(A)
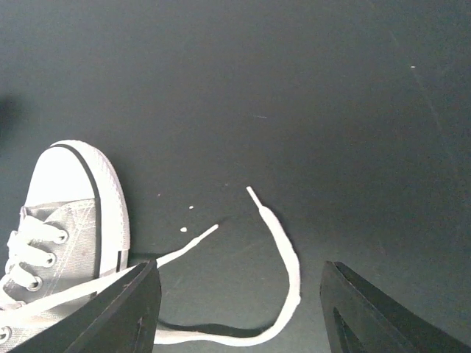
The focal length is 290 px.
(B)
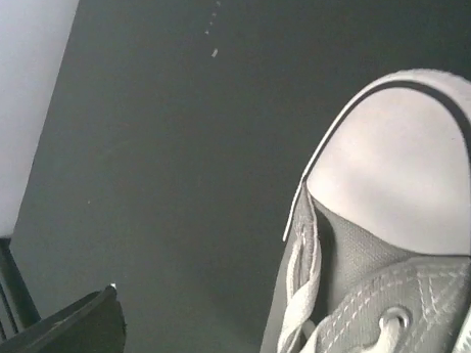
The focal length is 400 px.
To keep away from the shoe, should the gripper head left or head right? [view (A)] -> Right
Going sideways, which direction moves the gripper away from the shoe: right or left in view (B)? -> Left
